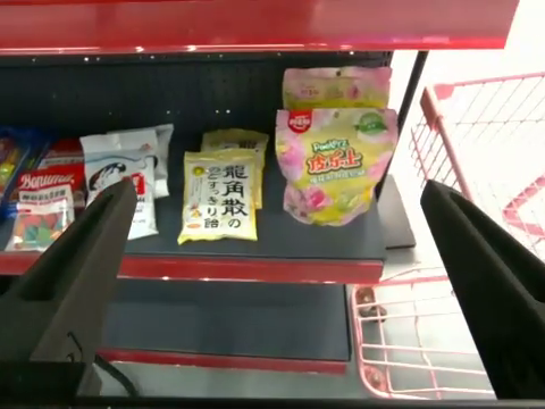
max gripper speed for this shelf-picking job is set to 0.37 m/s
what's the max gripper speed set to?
0.37 m/s
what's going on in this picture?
a gripper is facing a shelf with several packs of sweets on it, with a pink wire shopping cart off to the right.
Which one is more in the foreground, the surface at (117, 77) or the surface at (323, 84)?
The surface at (323, 84)
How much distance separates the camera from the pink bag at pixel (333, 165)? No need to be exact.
55 cm
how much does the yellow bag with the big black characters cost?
i can't tell its price, since no price for it is visible in the photo.
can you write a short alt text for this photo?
bags of candy on a dark store shelf with red edges, seen between two black gripper fingers.
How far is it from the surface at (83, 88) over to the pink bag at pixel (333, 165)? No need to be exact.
50 cm
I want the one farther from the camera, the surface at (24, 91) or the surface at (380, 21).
The surface at (24, 91)
